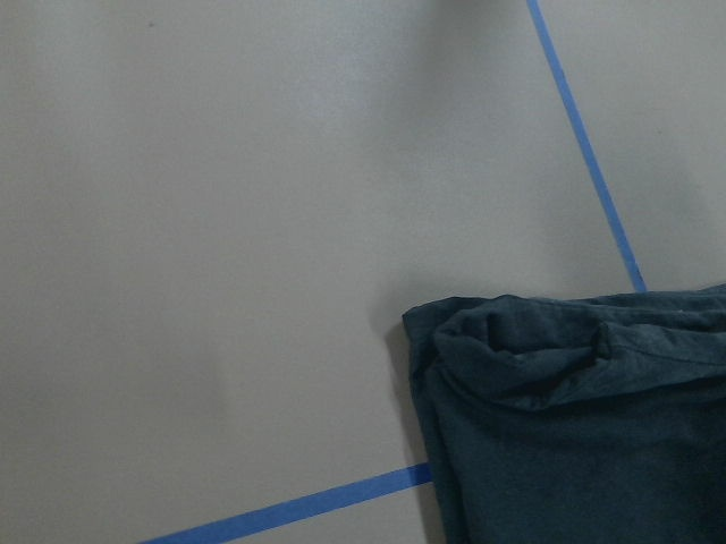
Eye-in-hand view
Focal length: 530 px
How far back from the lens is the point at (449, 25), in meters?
0.377 m

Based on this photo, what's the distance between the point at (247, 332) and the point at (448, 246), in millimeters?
131 mm

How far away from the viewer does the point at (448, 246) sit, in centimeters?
32.3 cm

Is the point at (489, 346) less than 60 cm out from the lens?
Yes

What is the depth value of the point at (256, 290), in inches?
11.2 in

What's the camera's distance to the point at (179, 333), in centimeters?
26.8 cm

